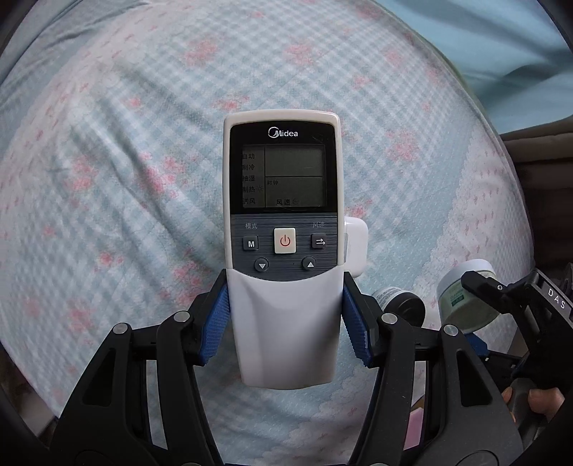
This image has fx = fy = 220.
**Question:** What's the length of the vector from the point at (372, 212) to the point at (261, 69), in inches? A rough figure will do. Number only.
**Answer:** 8

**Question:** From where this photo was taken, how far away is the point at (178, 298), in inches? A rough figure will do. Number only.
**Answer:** 7

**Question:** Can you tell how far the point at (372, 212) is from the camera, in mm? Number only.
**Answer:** 233

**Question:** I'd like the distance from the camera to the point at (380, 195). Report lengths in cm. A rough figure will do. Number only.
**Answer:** 24

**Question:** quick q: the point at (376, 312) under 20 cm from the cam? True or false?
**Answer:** true

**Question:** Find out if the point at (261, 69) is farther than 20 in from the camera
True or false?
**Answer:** false

